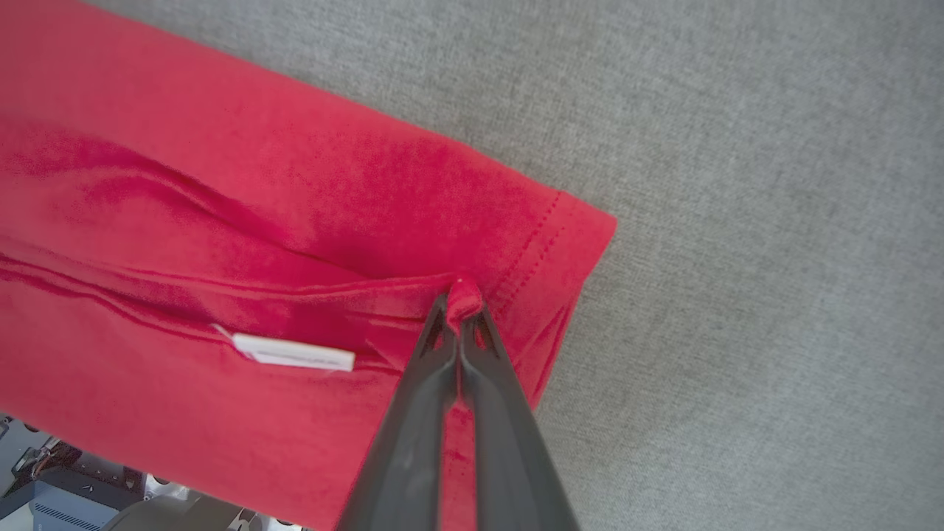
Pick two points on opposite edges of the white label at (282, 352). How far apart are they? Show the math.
Real size ≈ 3.6 cm
Endpoints: (234, 345), (353, 363)
Apparent size = √((353 − 234)² + (363 − 345)²) = 120 px
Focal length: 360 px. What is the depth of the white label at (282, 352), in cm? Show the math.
Distance = focal length × real size / apparent size = 360 × 3.6 / 120 = 10.8 cm
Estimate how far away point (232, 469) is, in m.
0.125
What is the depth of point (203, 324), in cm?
10.7
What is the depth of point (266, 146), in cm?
9.4
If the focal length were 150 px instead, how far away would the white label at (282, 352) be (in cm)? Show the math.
Distance = focal length × real size / apparent size = 150 × 3.6 / 120 = 4.5 cm
